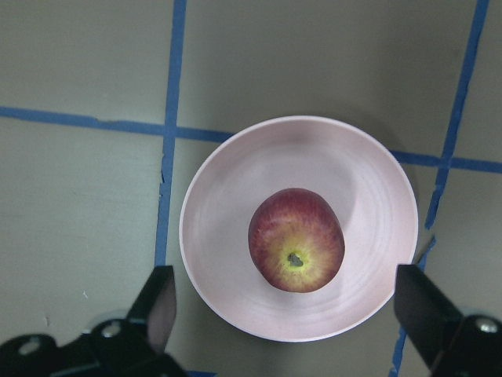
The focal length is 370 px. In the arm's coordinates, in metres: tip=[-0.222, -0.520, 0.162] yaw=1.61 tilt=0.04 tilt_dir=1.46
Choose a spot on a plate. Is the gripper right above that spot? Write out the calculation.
Plate: pixel (319, 155)
Going straight down, the gripper lands at: (270, 208)
Gap right in the image: about 0.043 m
Gap up in the image: about 0.032 m
Image right, in the arm's axes = (cos(yaw), sin(yaw)) = (cos(1.61), sin(1.61)) = (-0.039, 0.999)
Image up, in the arm's axes = (-sin(yaw), cos(yaw)) = (-0.999, -0.039)
Move = gap right * image right + gap up * image up = 0.043 * (-0.039, 0.999) + 0.032 * (-0.999, -0.039) = (-0.034, 0.042) m
New position = tip + move = (-0.222, -0.520) + (-0.034, 0.042) = (-0.256, -0.478) m
Length of the move = sqrt((-0.034)^2 + 0.042^2) = 0.054 m
Lined up (within 0.02 m)? 0.054 >= 0.02, so no
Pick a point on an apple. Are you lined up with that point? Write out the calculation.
Apple: pixel (295, 236)
Going straight down, the gripper lands at: (270, 208)
Gap right in the image: about 0.015 m
Gap up in the image: about -0.016 m
Image right, in the arm's axes = (cos(yaw), sin(yaw)) = (cos(1.61), sin(1.61)) = (-0.039, 0.999)
Image up, in the arm's axes = (-sin(yaw), cos(yaw)) = (-0.999, -0.039)
Move = gap right * image right + gap up * image up = 0.015 * (-0.039, 0.999) + (-0.016) * (-0.999, -0.039) = (0.015, 0.016) m
New position = tip + move = (-0.222, -0.520) + (0.015, 0.016) = (-0.207, -0.504) m
Length of the move = sqrt(0.015^2 + 0.016^2) = 0.022 m
Lined up (within 0.02 m)? 0.022 >= 0.02, so no
